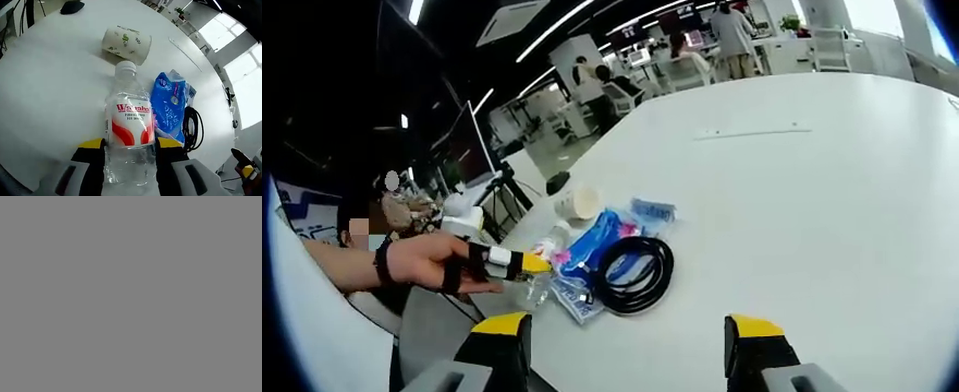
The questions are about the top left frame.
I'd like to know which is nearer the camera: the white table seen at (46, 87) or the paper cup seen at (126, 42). white table
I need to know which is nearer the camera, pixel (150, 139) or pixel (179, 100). pixel (150, 139)
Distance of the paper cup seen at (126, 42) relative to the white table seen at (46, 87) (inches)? 5.6
